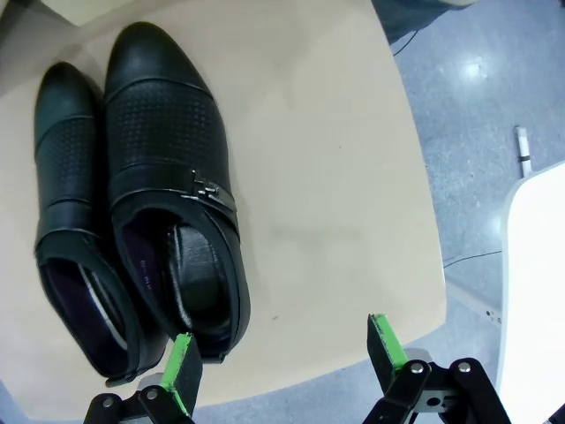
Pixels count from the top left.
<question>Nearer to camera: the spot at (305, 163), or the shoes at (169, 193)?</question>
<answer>shoes at (169, 193)</answer>
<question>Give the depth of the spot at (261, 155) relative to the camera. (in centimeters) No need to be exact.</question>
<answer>26</answer>
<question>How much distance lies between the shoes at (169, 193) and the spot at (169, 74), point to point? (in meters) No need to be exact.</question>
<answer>0.10</answer>
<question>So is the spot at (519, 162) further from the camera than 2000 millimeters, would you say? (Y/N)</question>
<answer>N.</answer>
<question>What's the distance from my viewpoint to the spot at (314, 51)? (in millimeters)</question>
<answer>238</answer>
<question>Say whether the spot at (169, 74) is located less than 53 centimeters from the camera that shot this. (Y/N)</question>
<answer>Y.</answer>
